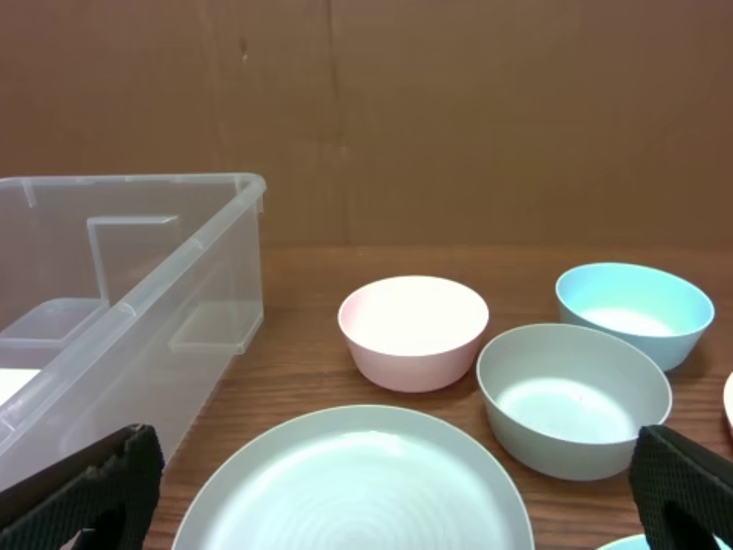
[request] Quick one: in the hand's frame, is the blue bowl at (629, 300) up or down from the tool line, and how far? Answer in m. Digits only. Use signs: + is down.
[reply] 0.140
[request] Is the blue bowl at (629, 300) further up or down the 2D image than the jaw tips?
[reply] up
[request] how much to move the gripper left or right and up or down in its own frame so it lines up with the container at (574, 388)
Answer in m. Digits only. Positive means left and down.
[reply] [-0.138, 0.162]
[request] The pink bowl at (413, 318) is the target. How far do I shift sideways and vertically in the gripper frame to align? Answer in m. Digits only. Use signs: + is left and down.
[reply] [-0.019, 0.152]
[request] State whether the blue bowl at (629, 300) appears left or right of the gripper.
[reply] right
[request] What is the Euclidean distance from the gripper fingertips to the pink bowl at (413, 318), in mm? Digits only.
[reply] 354
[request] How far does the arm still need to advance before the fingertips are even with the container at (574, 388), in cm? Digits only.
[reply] 23.1
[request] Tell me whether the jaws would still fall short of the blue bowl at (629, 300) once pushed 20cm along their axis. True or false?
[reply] true
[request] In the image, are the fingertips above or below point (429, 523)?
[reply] above
